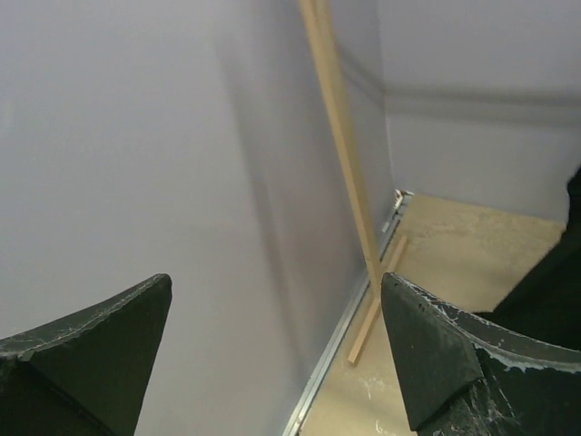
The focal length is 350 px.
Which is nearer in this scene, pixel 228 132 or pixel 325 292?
pixel 228 132

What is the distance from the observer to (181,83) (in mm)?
296

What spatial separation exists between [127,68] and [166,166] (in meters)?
0.081

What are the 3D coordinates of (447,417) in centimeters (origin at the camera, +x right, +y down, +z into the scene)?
(3.8, 4.9, 8.7)

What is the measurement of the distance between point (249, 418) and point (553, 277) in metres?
0.450

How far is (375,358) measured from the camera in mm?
609

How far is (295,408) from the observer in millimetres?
614

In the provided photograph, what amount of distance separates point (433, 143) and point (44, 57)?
62.6cm

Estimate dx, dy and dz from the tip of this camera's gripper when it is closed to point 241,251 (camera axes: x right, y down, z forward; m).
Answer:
(-0.054, 0.010, 0.262)

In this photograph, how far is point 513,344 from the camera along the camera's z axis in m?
0.073

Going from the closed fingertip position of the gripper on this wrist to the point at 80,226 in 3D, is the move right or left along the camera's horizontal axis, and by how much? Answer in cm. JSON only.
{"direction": "left", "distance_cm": 14.8}

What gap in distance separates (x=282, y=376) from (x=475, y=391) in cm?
54.1

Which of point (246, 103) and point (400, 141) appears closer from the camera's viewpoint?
point (246, 103)

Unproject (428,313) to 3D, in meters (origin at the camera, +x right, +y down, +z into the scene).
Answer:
(0.037, 0.026, 0.098)

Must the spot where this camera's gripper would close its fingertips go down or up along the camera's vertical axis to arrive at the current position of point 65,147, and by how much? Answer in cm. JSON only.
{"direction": "up", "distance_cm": 7.4}

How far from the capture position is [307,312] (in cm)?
58.6

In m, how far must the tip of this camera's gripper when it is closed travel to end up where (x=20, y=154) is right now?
0.186

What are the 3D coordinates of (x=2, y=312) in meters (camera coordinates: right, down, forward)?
(-0.189, 0.059, 0.225)

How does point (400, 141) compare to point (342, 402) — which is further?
point (400, 141)

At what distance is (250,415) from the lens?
1.672 feet

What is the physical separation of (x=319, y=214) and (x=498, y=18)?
362 mm

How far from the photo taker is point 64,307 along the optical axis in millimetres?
256

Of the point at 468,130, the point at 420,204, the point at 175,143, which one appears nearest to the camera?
the point at 175,143

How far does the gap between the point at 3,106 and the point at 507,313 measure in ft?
1.909

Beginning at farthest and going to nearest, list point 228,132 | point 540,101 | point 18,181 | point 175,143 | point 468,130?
point 468,130, point 540,101, point 228,132, point 175,143, point 18,181

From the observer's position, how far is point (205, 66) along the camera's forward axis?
31.2 centimetres

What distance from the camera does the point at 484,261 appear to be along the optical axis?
0.658 m
